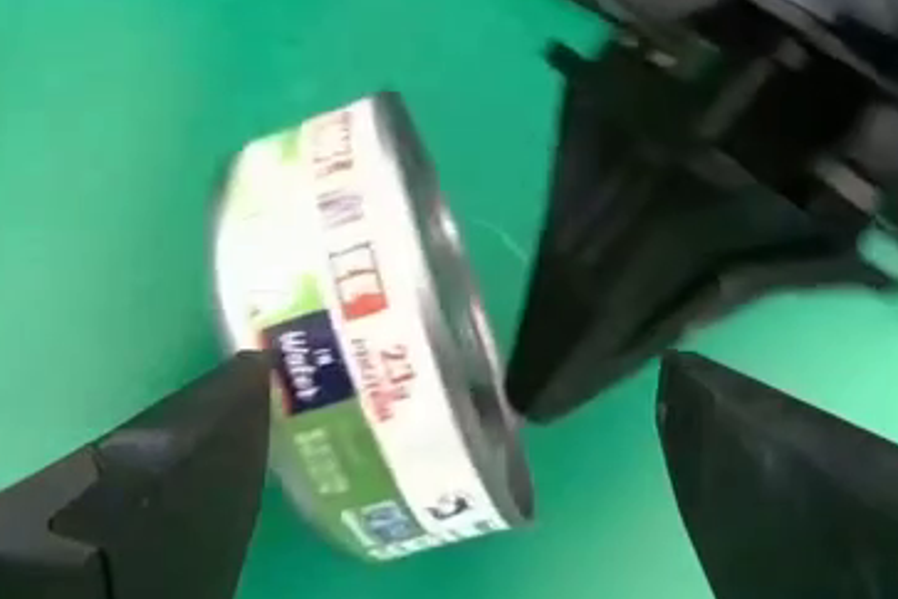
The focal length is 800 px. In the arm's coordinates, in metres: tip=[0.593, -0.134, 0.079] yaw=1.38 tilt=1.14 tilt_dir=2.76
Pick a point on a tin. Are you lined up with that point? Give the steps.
Tin: at (367, 330)
Spot straight below the gripper: (371, 470)
Error right in the picture ≈ -0.007 m
Error up in the picture ≈ 0.015 m
Picture right, in the arm's axes = (cos(yaw), sin(yaw)) = (cos(1.38), sin(1.38)) = (0.190, 0.982)
Picture up, in the arm's axes = (-sin(yaw), cos(yaw)) = (-0.982, 0.190)
Move = error right · picture right + error up · picture up = -0.007 · (0.190, 0.982) + 0.015 · (-0.982, 0.190) = (-0.016, -0.004) m
New position = tip + move = (0.593, -0.134) + (-0.016, -0.004) = (0.577, -0.138) m
Distance to move = √((-0.016)² + (-0.004)²) = 0.016 m
Lined up (within 0.02 m)? 0.016 < 0.02, so yes
